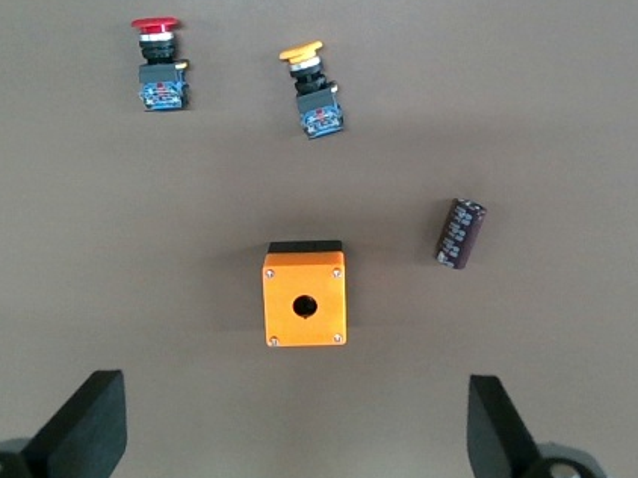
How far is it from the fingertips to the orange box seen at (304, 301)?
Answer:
Roughly 38.6 centimeters.
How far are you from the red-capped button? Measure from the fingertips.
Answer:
It measures 40.8 centimeters.
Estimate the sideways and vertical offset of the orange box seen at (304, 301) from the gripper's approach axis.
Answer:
You'd move 1.9 centimeters to the left and 10.1 centimeters down.
